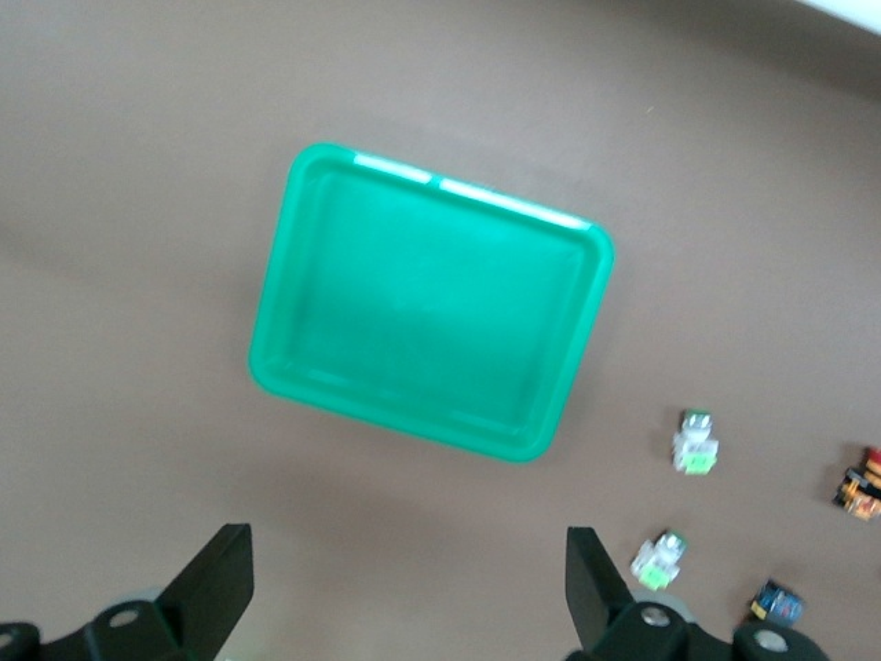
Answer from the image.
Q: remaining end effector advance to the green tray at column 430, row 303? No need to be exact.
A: 17 inches or so.
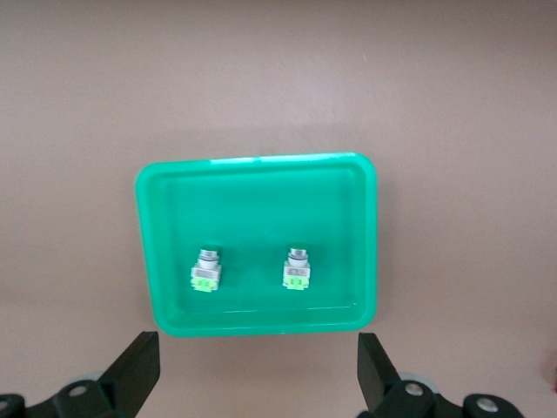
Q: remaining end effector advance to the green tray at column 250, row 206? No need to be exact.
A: 13 inches or so.
